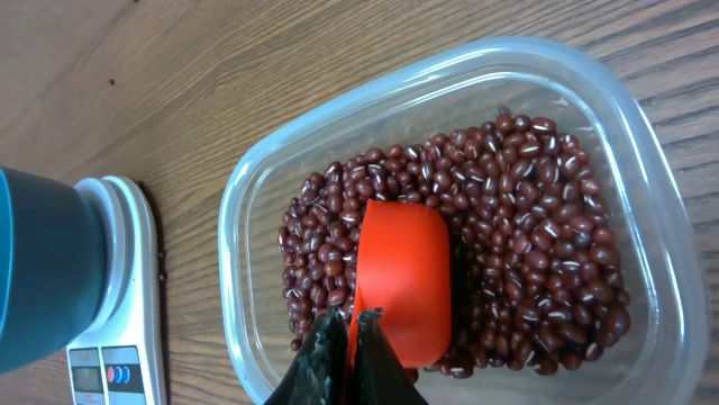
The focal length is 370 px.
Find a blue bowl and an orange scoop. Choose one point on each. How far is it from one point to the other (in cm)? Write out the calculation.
Blue bowl: at (51, 228), depth ≈ 26.3 cm
Orange scoop: at (402, 254), depth ≈ 12.0 cm
Difference across the image ≈ 23.8 cm
Depth difference = 26.3 - 12.0 = 14.3 cm
Straight-line distance = sqrt(difference across the image^2 + depth difference^2) = sqrt(23.8^2 + 14.3^2) = 27.8 cm
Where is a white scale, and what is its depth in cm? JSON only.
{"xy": [116, 350], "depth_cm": 31.4}
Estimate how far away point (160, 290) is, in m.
0.324
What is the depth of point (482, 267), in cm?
14.1
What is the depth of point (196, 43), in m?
0.331
